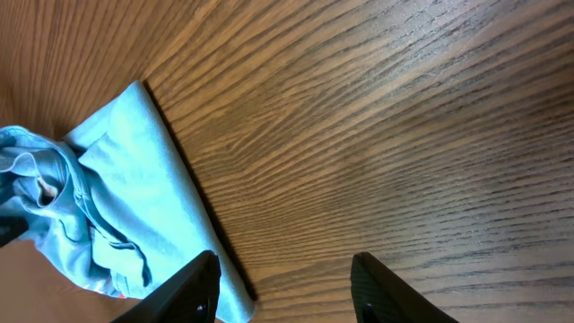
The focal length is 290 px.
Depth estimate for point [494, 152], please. 11.0 centimeters
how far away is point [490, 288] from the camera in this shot 13.0 centimeters
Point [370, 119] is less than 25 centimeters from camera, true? Yep
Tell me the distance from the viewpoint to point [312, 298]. 19.6 centimeters
